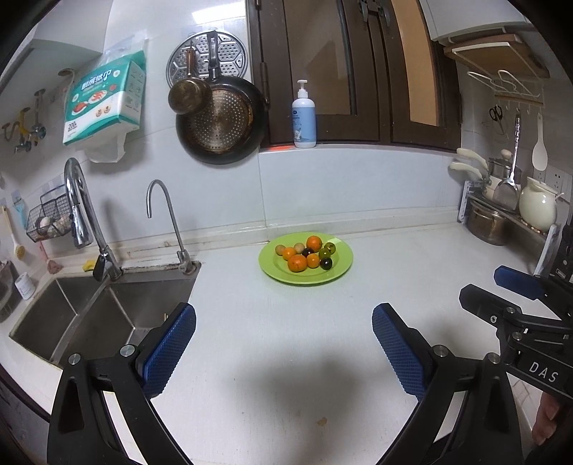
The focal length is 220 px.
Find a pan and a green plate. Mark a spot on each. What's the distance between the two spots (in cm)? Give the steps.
Pan: at (220, 121), depth ≈ 42.6 cm
Green plate: at (340, 270), depth ≈ 44.7 cm
Offset in the image plane ≈ 41.9 cm
Depth offset = 44.7 - 42.6 = 2.1 cm
Distance = √(offset in the image plane² + depth offset²) = √(41.9² + 2.1²) = 42.0 cm
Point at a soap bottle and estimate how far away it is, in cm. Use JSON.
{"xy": [304, 118], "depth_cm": 48.2}
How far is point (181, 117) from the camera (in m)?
0.412
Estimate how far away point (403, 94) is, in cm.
50.0
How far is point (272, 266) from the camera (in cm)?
48.8
